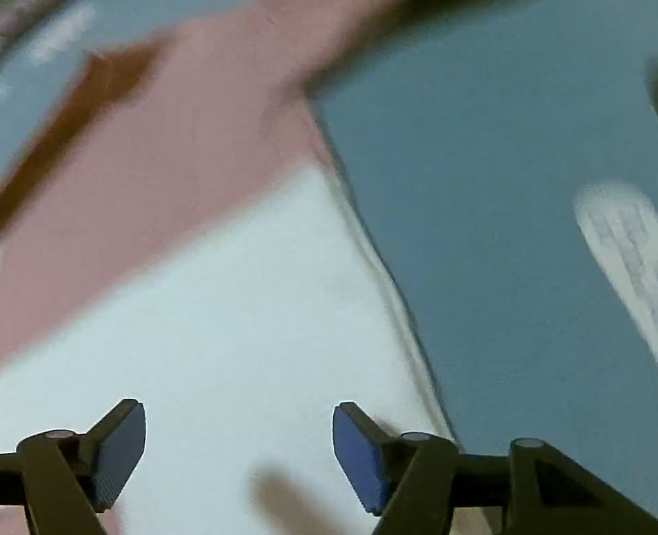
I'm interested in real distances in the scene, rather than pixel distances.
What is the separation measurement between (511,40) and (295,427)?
0.711 feet

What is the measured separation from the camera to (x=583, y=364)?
156 mm

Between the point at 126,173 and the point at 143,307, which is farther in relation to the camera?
the point at 126,173

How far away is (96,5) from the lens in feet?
2.08

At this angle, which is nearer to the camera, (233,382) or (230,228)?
(233,382)

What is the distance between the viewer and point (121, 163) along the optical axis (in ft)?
1.08

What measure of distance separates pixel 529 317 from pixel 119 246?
22.6 centimetres

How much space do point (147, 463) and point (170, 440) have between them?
16 mm

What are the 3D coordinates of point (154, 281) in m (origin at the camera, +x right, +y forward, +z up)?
(-0.090, 0.255, -0.007)

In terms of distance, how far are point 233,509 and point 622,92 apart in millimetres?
243

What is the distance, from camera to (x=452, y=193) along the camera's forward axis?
210mm

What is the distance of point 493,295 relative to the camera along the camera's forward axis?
0.18 metres

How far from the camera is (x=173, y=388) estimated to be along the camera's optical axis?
0.22 m

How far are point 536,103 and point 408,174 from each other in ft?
0.23

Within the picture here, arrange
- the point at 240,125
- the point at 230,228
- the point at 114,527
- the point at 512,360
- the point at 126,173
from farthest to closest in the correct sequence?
the point at 126,173, the point at 240,125, the point at 230,228, the point at 114,527, the point at 512,360

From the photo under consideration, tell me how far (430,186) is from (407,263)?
0.124 feet

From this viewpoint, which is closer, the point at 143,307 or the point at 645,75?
the point at 645,75

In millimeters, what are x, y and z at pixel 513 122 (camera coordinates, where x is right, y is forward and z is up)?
(85, 214, 65)

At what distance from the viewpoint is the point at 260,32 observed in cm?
31.7

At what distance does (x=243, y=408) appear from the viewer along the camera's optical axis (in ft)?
0.65

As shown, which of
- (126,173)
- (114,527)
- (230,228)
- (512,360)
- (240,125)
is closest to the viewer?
(512,360)

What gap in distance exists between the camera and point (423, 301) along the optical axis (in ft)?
0.63

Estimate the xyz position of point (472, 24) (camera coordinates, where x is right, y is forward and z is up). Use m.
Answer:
(0.084, 0.256, 0.134)
